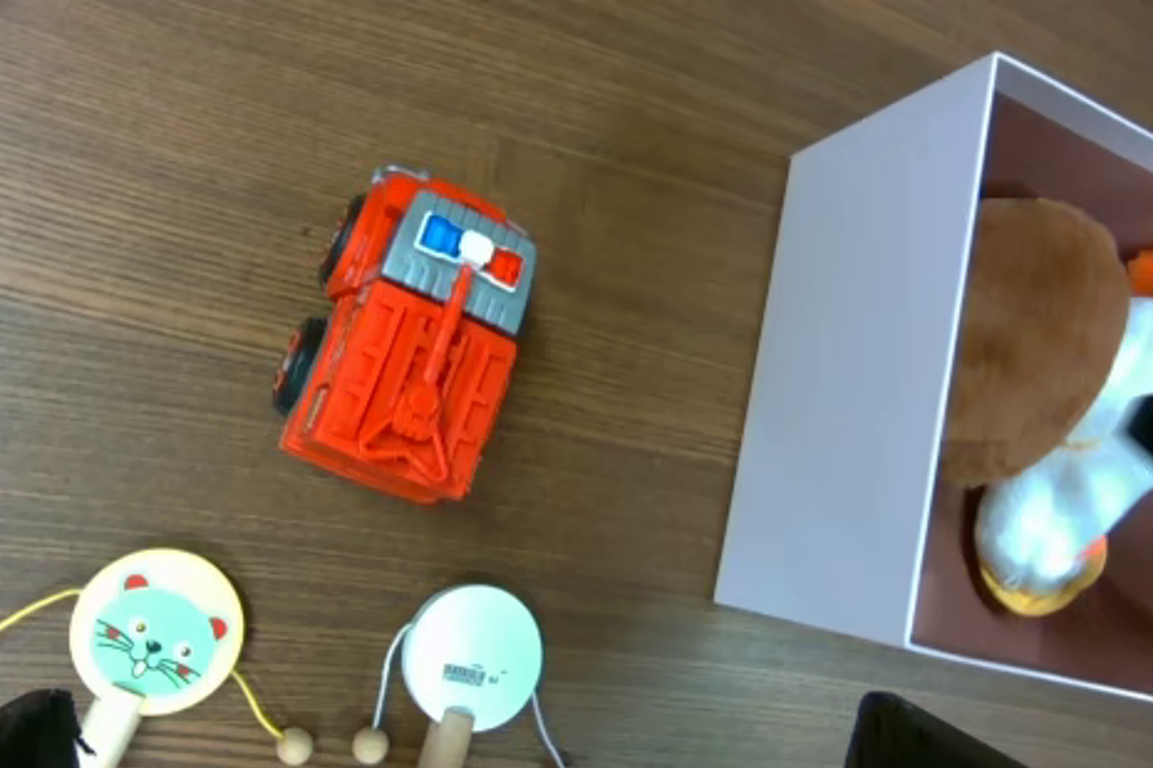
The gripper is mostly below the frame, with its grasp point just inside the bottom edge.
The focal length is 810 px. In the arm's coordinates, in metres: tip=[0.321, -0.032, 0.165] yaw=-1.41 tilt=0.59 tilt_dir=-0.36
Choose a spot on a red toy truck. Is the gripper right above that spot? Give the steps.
Red toy truck: at (393, 382)
Going straight down, the gripper lands at: (290, 573)
Gap right in the image ≈ 0.018 m
Gap up in the image ≈ 0.056 m
Image right, in the arm's axes = (cos(yaw), sin(yaw)) = (cos(-1.41), sin(-1.41)) = (0.160, -0.987)
Image up, in the arm's axes = (-sin(yaw), cos(yaw)) = (0.987, 0.160)
Move = gap right * image right + gap up * image up = 0.018 * (0.160, -0.987) + 0.056 * (0.987, 0.160) = (0.058, -0.009) m
New position = tip + move = (0.321, -0.032) + (0.058, -0.009) = (0.379, -0.041) m
Length of the move = sqrt(0.058^2 + (-0.009)^2) = 0.059 m
Lined up (within 0.02 m)? 0.059 >= 0.02, so no
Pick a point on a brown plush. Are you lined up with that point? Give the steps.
Brown plush: at (1047, 273)
Going straight down, the gripper lands at: (290, 573)
Gap right in the image ≈ 0.242 m
Gap up in the image ≈ 0.103 m
Image right, in the arm's axes = (cos(yaw), sin(yaw)) = (cos(-1.41), sin(-1.41)) = (0.160, -0.987)
Image up, in the arm's axes = (-sin(yaw), cos(yaw)) = (0.987, 0.160)
Move = gap right * image right + gap up * image up = 0.242 * (0.160, -0.987) + 0.103 * (0.987, 0.160) = (0.140, -0.222) m
New position = tip + move = (0.321, -0.032) + (0.140, -0.222) = (0.461, -0.254) m
Length of the move = sqrt(0.140^2 + (-0.222)^2) = 0.262 m
Lined up (within 0.02 m)? 0.262 >= 0.02, so no
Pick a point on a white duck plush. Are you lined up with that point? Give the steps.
White duck plush: at (1052, 509)
Going straight down, the gripper lands at: (290, 573)
Gap right in the image ≈ 0.299 m
Gap up in the image ≈ 0.021 m
Image right, in the arm's axes = (cos(yaw), sin(yaw)) = (cos(-1.41), sin(-1.41)) = (0.160, -0.987)
Image up, in the arm's axes = (-sin(yaw), cos(yaw)) = (0.987, 0.160)
Move = gap right * image right + gap up * image up = 0.299 * (0.160, -0.987) + 0.021 * (0.987, 0.160) = (0.069, -0.292) m
New position = tip + move = (0.321, -0.032) + (0.069, -0.292) = (0.390, -0.324) m
Length of the move = sqrt(0.069^2 + (-0.292)^2) = 0.300 m
Lined up (within 0.02 m)? 0.300 >= 0.02, so no
